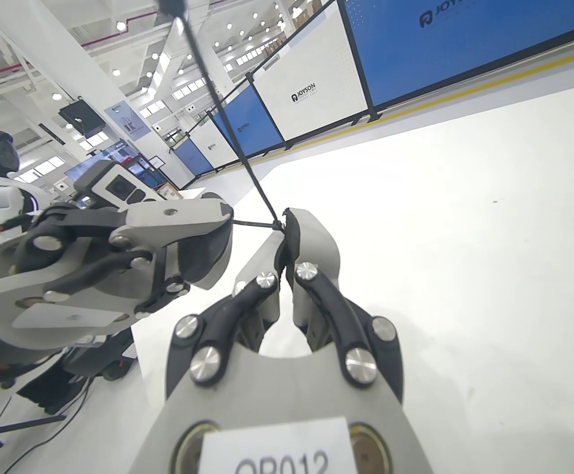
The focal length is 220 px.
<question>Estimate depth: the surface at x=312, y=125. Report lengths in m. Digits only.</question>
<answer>2.61</answer>
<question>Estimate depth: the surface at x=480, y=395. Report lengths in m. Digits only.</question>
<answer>0.12</answer>
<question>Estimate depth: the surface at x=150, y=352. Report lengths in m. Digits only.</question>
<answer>0.30</answer>
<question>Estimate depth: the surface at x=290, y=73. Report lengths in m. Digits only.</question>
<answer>2.31</answer>
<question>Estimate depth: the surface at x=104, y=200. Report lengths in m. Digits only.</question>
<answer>0.16</answer>
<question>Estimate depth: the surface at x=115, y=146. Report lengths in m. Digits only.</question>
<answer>3.81</answer>
